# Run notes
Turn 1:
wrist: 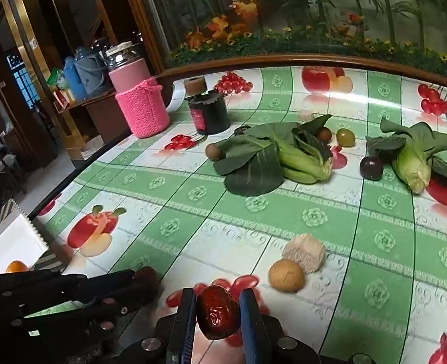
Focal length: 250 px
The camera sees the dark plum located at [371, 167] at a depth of 9 inches.
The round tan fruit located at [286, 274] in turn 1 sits 6 inches from the camera.
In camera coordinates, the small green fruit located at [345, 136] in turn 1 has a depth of 11 inches.
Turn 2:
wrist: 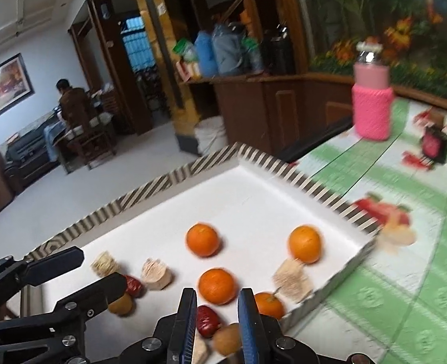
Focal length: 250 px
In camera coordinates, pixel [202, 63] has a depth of 64 inches.
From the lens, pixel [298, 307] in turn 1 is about 6 inches away.
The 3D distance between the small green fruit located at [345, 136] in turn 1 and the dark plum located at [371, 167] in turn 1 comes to 3 inches.
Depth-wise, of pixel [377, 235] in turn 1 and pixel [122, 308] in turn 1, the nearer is pixel [122, 308] in turn 1.
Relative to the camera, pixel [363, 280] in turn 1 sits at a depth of 6 inches.
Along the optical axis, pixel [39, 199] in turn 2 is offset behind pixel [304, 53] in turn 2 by 54 inches.
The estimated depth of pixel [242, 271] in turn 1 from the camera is 7 inches.
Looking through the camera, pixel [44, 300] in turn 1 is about 5 inches away.
